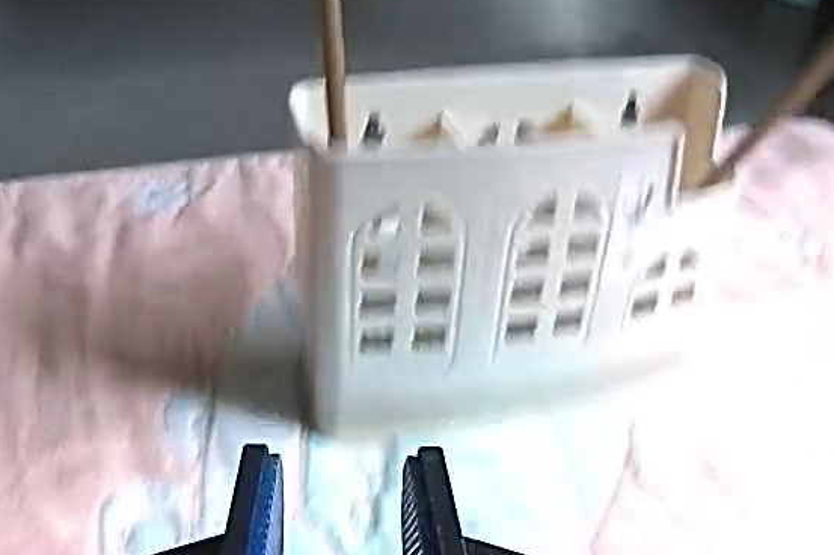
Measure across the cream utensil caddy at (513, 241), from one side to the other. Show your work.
Actual span ≈ 15.3 cm
Edge pixels: (504, 65), (522, 410)
Span in the image = √((522 - 504)² + (410 - 65)²) = 345 px
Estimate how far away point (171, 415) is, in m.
0.416
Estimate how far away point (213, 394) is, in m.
0.429
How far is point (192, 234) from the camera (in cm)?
54.3
